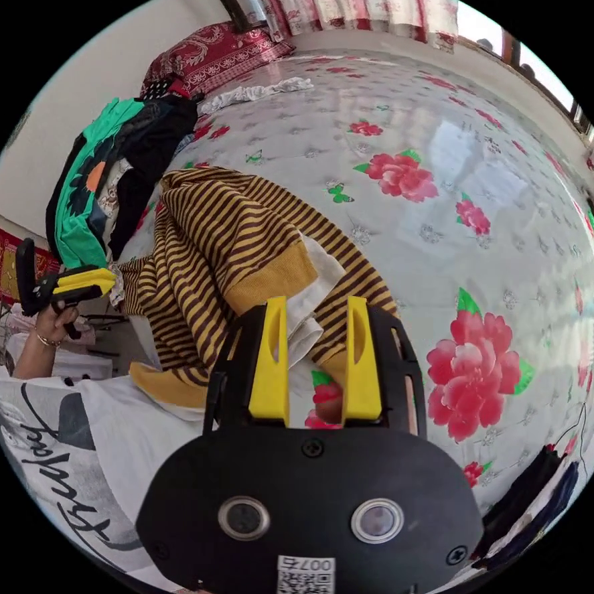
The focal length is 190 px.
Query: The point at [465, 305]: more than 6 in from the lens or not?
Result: Yes.
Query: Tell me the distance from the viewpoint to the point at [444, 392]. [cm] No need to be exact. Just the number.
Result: 18
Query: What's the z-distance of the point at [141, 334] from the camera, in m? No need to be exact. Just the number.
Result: 0.32
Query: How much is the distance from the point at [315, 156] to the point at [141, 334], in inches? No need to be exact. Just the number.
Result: 20
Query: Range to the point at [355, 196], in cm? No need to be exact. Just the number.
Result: 28
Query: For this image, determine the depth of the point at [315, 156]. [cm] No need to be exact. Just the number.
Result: 32
